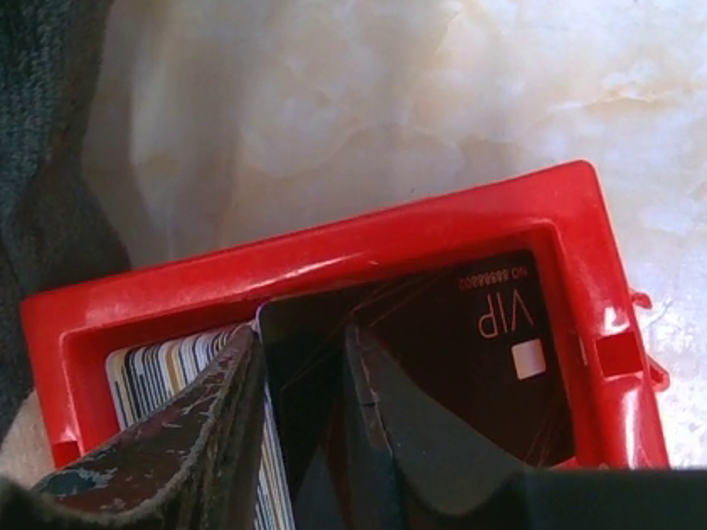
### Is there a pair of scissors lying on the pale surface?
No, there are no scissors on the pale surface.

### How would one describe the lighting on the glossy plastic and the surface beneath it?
The lighting is bright enough to produce shiny highlights on the plastic and a glare on the surface at the right.

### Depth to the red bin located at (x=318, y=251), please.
Looks like 14.4 cm.

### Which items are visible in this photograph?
Red container, cards, gripper jaws, dark fabric, marbled surface

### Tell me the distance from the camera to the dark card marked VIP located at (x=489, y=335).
Around 15.0 cm.

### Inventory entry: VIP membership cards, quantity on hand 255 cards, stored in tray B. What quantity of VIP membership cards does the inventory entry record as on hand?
255 cards

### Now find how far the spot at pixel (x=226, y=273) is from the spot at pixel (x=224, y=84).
I'd say 9.9 cm.

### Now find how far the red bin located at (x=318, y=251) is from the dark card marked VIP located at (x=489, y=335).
It comes to 3.9 cm.

